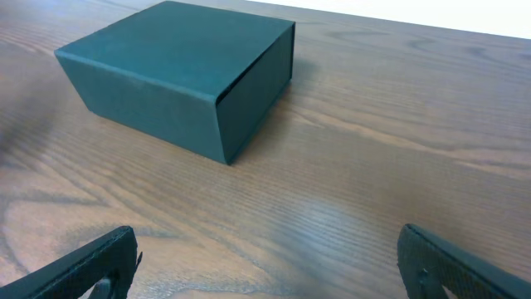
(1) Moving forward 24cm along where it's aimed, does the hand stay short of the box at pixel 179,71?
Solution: No
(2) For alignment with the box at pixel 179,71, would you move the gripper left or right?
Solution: Left
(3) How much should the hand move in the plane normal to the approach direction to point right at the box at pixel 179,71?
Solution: Left: 7.7cm and up: 3.3cm
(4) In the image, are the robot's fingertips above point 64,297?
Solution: Yes
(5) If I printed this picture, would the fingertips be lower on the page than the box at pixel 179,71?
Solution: Yes
